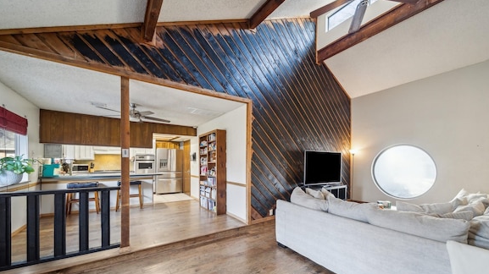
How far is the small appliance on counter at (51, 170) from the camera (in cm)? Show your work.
Endpoints: (41, 170), (59, 170)
Real span ≈ 36.0 cm
Apparent span = 59 - 41 = 18 px
Focal length ≈ 190 px
Depth = focal length · real span / apparent span = 190 · 36.0 / 18 = 380.0 cm
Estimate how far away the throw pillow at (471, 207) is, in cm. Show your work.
Endpoints: (453, 212), (482, 199)
Real span ≈ 31.4 cm
Apparent span = √((482 - 453)² + (212 - 199)²) = 32 px
Depth = focal length · real span / apparent span = 190 · 31.4 / 32 = 186.4 cm
